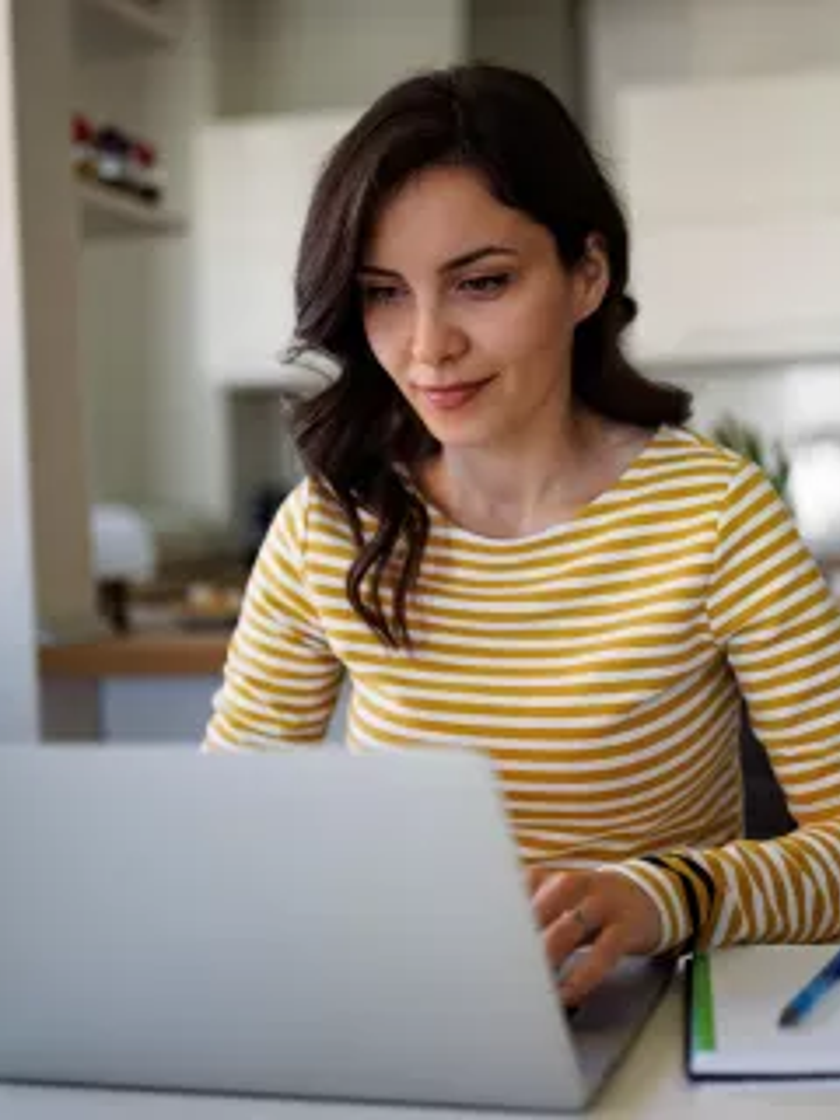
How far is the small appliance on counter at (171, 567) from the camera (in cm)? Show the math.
Edge pixels: (92, 557), (251, 557)
Actual span ≈ 33.2 cm
Span in pixels = 251 - 92 = 159 px
Focal length ≈ 1660 px
Distance = focal length × actual span / span in pixels = 1660 × 33.2 / 159 = 346.6 cm
